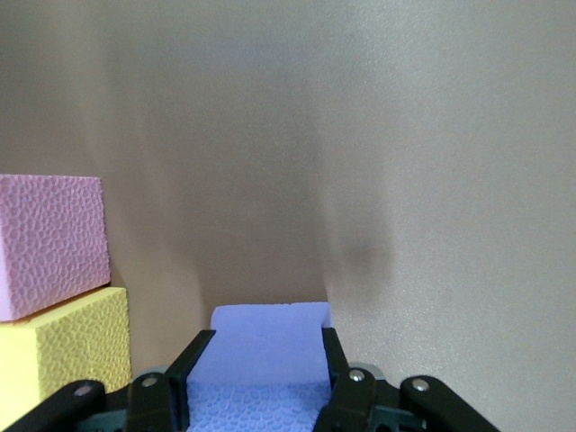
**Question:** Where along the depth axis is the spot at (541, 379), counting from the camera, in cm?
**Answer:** Its depth is about 16.9 cm.

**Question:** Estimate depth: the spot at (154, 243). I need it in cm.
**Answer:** Close to 19.2 cm.

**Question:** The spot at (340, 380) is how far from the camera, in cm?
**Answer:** Looks like 11.2 cm.

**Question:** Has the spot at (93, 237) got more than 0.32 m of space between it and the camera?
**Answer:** No

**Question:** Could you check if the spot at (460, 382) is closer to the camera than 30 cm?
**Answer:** Yes

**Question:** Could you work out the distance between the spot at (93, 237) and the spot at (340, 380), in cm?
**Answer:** It's about 14.9 cm.

